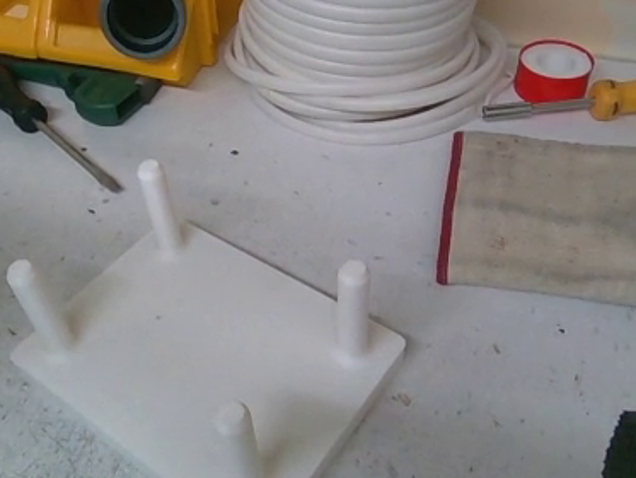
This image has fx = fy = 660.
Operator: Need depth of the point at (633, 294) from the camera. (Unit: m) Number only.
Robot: 0.342
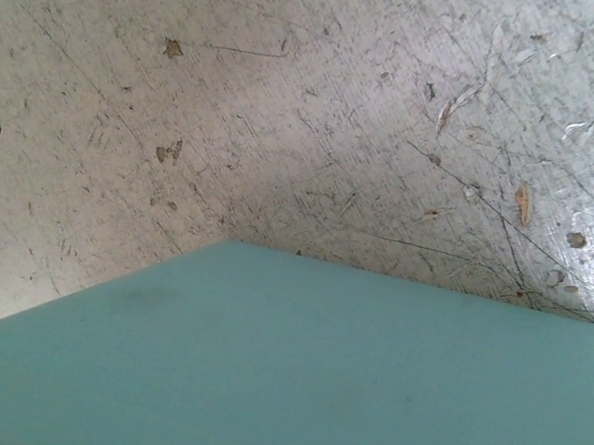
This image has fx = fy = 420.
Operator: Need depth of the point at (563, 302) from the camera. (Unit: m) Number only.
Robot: 0.084
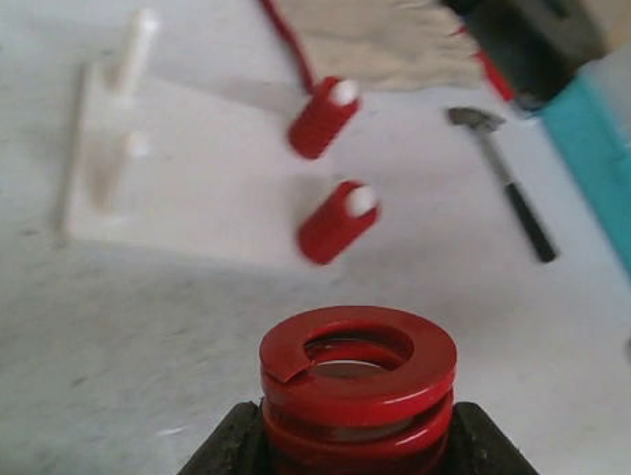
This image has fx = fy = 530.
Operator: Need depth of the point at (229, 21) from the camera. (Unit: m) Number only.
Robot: 0.427
